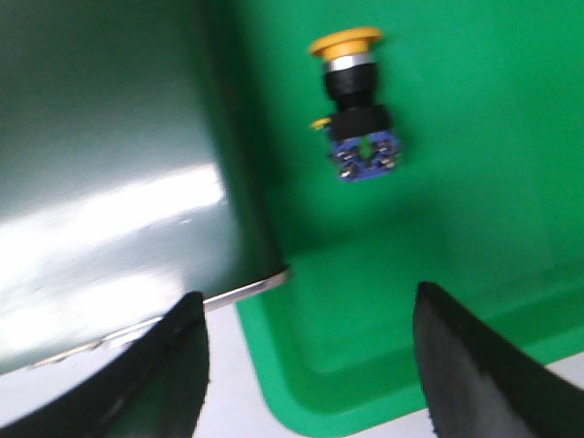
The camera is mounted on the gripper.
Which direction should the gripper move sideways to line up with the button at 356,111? Right.
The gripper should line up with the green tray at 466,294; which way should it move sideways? Right.
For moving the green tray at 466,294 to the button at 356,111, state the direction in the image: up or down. Up.
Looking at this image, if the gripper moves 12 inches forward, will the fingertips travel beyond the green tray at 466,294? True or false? True.
